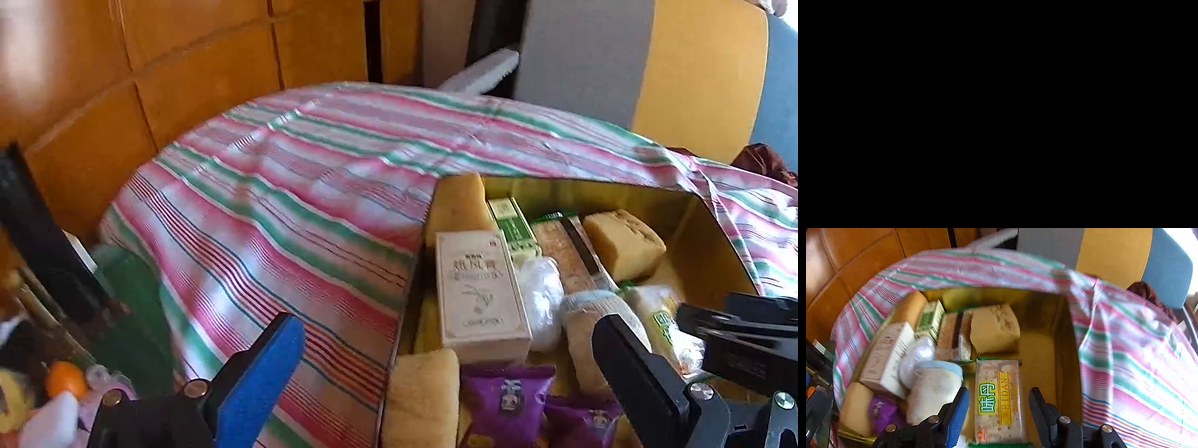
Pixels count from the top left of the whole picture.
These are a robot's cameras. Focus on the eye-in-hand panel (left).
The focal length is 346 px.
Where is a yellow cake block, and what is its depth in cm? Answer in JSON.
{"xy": [622, 236], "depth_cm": 27.0}
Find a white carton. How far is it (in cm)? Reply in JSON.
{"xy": [481, 298], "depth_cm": 20.5}
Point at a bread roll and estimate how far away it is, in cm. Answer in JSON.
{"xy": [422, 416], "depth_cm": 14.2}
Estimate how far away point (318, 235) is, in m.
0.325
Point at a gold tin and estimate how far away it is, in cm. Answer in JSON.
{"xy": [726, 247], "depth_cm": 23.5}
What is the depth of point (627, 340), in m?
0.087
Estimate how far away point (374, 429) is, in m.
0.183
